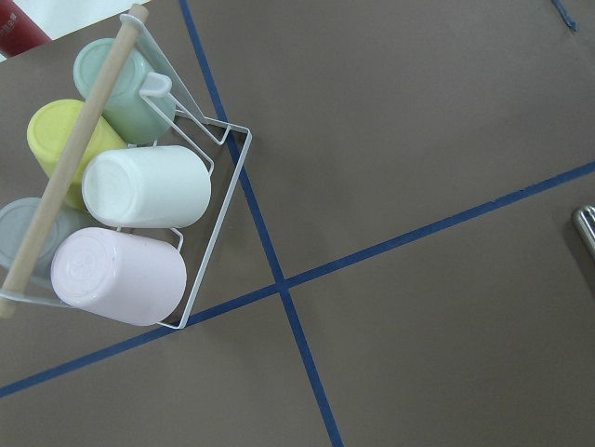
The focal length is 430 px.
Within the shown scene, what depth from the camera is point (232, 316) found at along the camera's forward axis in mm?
447

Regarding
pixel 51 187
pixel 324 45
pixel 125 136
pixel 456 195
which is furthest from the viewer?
pixel 324 45

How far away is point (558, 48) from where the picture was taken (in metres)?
0.48

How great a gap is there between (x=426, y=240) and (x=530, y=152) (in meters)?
0.15

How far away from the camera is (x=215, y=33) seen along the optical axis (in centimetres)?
53.0

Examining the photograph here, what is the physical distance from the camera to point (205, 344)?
0.44m

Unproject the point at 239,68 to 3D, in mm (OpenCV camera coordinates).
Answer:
(-70, -187, 515)

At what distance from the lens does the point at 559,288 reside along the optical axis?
0.42m

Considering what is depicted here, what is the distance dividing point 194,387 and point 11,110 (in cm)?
41.1

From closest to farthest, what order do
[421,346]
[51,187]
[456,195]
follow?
[51,187] → [421,346] → [456,195]

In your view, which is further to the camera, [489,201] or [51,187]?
[489,201]

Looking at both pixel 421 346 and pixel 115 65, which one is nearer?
pixel 115 65

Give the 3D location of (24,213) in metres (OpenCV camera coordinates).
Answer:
(-0.205, -0.009, 0.323)

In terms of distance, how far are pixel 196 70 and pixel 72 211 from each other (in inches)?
9.98

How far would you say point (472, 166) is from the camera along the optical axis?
0.46 meters

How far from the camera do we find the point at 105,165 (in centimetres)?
32.2

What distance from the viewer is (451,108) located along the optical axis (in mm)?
474

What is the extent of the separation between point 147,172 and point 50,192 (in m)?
0.07

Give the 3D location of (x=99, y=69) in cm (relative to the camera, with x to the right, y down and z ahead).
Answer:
(-15.7, -12.4, 34.2)

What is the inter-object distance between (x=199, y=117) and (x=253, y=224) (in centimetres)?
13.6

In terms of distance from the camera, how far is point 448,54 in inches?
19.25

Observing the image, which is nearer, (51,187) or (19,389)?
(51,187)

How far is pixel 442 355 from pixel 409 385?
42 mm
